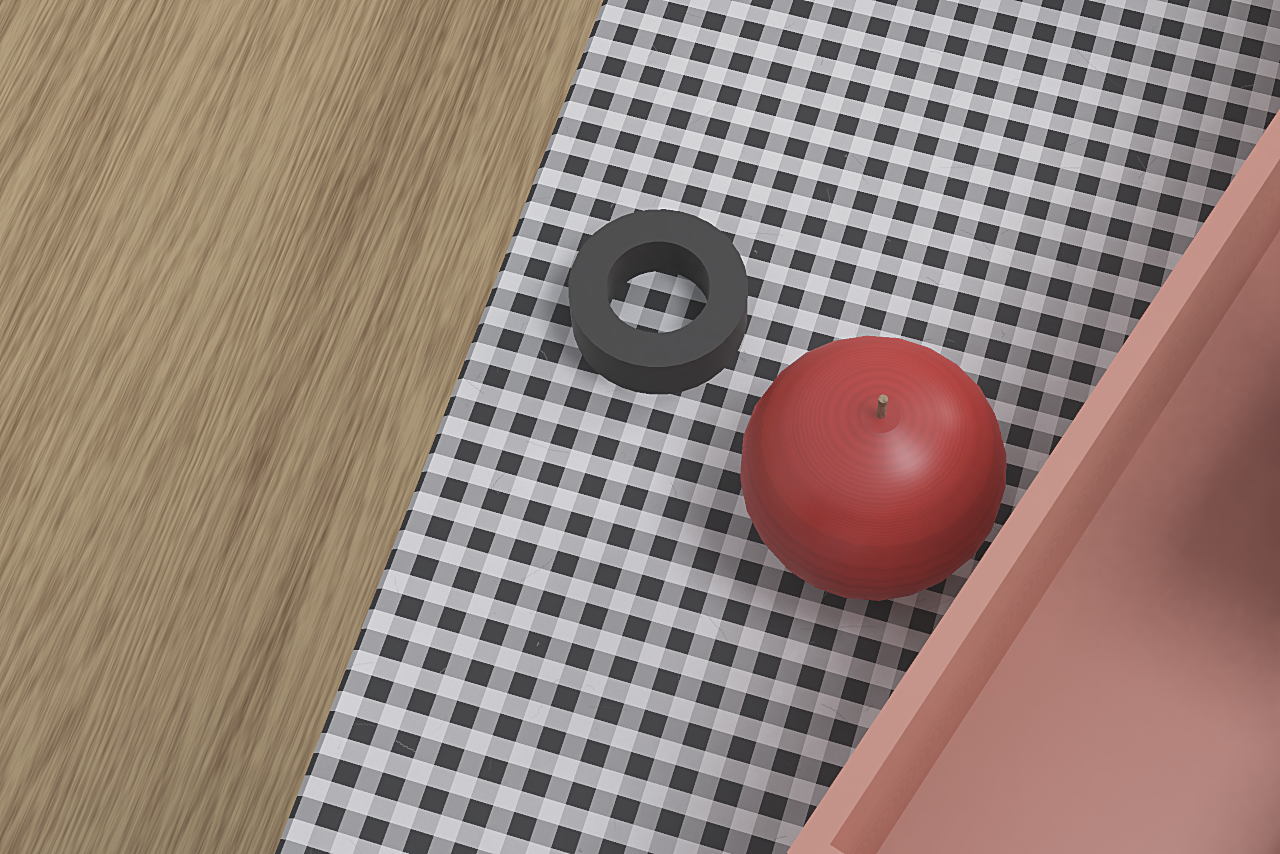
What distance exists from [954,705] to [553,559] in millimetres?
137

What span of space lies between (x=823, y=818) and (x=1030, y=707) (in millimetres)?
150

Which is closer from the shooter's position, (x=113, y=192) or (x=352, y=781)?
(x=352, y=781)

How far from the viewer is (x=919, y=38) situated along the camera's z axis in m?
0.78

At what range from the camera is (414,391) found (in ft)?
4.59

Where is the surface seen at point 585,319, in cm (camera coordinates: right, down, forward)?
(-1.7, -3.3, 71.1)

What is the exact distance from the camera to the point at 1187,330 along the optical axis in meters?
0.64

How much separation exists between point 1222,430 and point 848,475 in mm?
141

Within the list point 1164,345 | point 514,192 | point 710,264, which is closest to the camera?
point 1164,345

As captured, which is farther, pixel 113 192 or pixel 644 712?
pixel 113 192

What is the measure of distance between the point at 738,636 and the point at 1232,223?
188 millimetres

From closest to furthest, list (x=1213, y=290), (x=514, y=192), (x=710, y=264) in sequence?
1. (x=1213, y=290)
2. (x=710, y=264)
3. (x=514, y=192)

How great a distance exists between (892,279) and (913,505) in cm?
12.2

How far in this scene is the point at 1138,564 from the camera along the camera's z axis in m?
0.69

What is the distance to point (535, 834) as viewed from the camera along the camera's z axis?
26.08 inches

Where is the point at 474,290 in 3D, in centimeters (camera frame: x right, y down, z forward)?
(-10.2, -8.4, 142.7)

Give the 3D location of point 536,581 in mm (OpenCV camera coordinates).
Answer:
(-31, 46, 695)

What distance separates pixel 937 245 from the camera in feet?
2.43

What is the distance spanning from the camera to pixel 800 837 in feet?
1.76

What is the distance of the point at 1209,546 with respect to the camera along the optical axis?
691 millimetres

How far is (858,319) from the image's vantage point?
730 millimetres

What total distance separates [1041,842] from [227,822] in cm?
72.7
